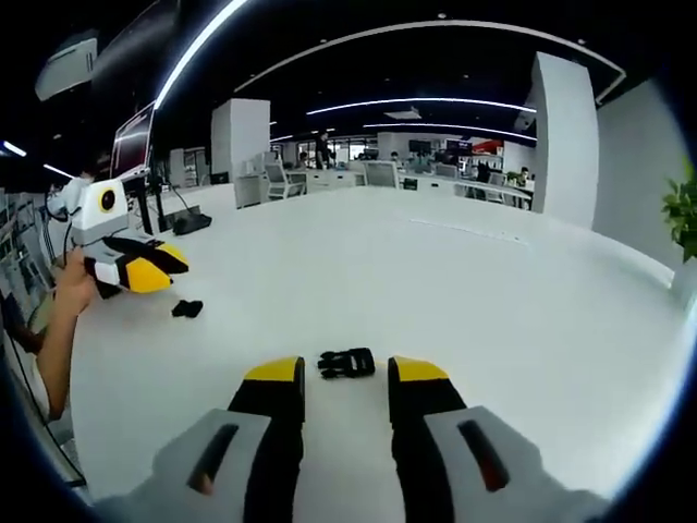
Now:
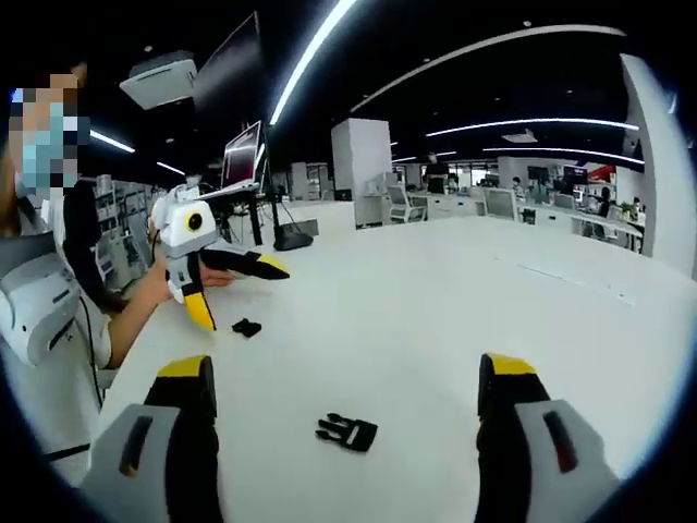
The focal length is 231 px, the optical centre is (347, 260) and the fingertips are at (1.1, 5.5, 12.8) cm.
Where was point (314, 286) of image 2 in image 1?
[225, 265]
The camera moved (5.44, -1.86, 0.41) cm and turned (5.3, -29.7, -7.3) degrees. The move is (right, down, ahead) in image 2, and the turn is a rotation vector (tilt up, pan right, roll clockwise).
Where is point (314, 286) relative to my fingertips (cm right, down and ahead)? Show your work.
In image 1: (225, 265)
Lens distortion: too large to triangulate
Depth ~ 32.5 cm
Right of the camera = (x - centre x) * depth / focal length = (314 - 347) * 32.5 / 231 = -4.6 cm
Down from the camera = (y - centre y) * depth / focal length = (286 - 260) * 32.5 / 231 = 3.7 cm
Offset = (right, down, depth) - fingertips = (-4.6, 3.7, 32.5) - (1.1, 5.5, 12.8) = (-5.7, -1.8, 19.7) cm
Is that point where the fingertips would close? no
